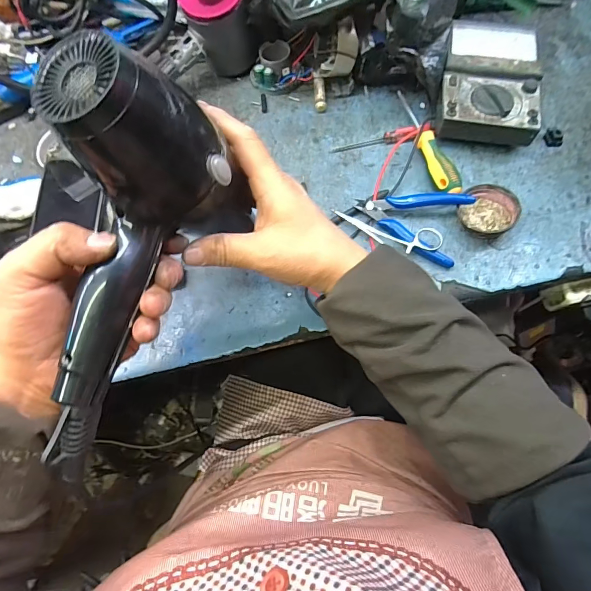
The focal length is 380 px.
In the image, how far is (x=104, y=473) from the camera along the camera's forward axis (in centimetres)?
99.6

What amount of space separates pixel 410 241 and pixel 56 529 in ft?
3.686

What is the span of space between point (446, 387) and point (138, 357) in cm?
29.7

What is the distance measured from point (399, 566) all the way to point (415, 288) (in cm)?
18.0

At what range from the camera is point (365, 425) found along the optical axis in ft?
1.278

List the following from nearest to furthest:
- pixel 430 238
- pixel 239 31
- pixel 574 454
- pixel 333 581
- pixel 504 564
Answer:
pixel 333 581 → pixel 504 564 → pixel 574 454 → pixel 430 238 → pixel 239 31

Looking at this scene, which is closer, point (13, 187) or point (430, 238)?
point (430, 238)

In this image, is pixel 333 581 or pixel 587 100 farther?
pixel 587 100

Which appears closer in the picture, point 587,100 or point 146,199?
point 146,199

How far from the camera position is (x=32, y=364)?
238 mm

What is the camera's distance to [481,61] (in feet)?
1.478

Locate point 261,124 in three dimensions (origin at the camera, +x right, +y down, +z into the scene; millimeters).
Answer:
(-45, -225, 501)

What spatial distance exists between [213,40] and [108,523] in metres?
1.131

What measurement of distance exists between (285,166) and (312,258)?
0.232m

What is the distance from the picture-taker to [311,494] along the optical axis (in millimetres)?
312

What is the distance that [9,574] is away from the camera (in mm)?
269

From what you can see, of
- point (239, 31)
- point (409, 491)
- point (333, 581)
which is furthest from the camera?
point (239, 31)

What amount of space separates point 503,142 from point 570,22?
274mm

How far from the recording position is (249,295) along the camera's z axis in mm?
413

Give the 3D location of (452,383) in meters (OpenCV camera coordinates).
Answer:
(0.116, 0.064, 0.280)

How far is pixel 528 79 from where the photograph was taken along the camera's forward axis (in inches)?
17.28

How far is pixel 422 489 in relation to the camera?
35.9cm

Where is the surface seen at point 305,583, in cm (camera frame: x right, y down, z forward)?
(0.5, 14.9, 19.7)
